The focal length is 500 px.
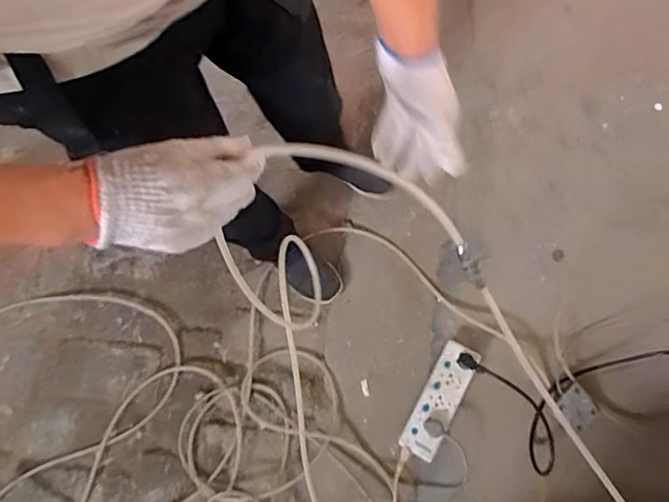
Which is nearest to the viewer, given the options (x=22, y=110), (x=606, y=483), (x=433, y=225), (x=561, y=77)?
(x=22, y=110)

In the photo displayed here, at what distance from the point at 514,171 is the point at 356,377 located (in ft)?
2.136

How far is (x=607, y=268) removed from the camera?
1.130 meters

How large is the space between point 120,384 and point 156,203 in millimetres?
1024

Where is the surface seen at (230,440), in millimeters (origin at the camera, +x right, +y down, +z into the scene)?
(-225, 425, 1232)

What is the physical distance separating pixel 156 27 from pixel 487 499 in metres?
1.045

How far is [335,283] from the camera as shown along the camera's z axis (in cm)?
127.6

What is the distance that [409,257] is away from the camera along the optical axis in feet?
4.127

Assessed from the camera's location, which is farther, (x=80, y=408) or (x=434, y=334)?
(x=80, y=408)

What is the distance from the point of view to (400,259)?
1.269m

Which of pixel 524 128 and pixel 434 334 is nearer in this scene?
pixel 434 334

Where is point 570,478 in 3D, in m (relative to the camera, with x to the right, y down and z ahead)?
(0.477, 0.453, 1.002)

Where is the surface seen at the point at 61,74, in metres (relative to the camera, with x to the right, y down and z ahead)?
(-0.254, -0.169, 0.498)

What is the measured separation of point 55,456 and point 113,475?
5.82 inches

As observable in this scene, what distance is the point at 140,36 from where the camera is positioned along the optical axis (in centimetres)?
49.2

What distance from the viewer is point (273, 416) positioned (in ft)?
4.035

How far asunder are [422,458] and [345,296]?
409mm

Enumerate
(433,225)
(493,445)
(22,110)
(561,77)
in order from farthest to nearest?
(561,77) > (433,225) > (493,445) > (22,110)

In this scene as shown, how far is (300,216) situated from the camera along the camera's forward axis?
4.509ft

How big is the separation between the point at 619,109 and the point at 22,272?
66.41 inches

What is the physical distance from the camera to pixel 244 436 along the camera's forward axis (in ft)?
4.010

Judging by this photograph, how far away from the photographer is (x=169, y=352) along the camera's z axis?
132.6 cm

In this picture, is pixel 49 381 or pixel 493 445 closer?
pixel 493 445
